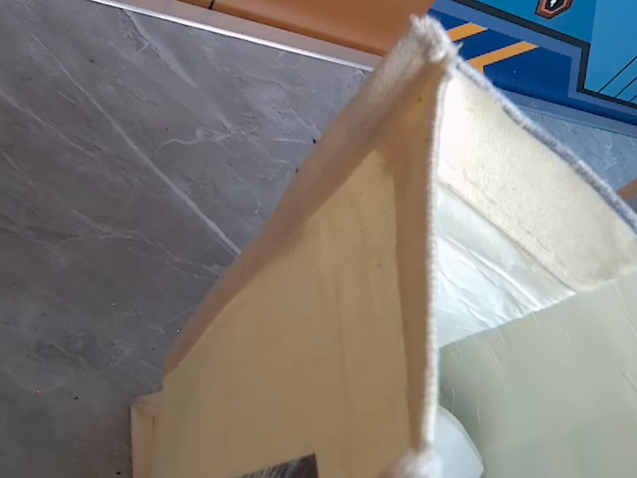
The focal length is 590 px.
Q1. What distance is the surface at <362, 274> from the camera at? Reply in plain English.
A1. Its depth is about 128 millimeters.

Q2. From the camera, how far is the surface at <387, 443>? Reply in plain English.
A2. That's 108 millimeters.

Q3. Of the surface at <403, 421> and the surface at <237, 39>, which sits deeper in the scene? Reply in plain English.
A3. Probably the surface at <237, 39>.

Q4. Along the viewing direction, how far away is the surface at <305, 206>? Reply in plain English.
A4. Roughly 158 millimeters from the viewpoint.

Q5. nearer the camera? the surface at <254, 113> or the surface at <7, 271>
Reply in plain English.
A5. The surface at <7, 271>, it seems.

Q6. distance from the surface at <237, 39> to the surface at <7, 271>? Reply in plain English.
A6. About 246 millimeters, straight-line.

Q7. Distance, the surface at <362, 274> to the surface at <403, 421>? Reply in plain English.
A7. Somewhere around 34 millimeters.

